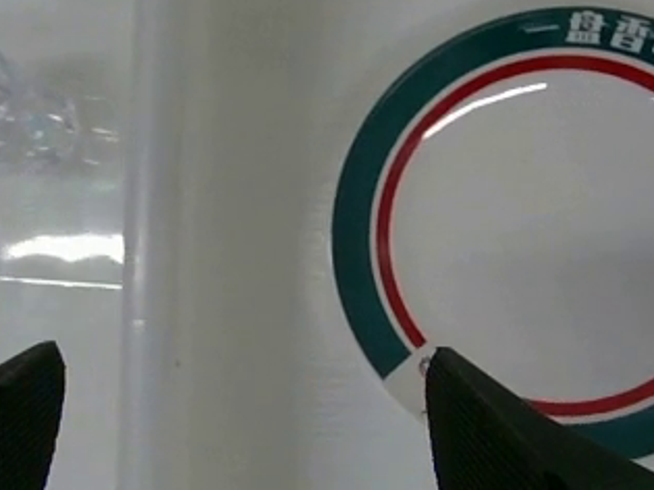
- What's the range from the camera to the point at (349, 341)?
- Somewhere near 38.7 cm.
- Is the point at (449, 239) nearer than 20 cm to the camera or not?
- no
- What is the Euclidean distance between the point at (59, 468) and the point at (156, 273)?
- They're about 19.3 cm apart.
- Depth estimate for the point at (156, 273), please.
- It's 27.6 cm away.
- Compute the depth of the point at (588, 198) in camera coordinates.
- That's 36.4 cm.
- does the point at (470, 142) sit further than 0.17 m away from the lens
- yes
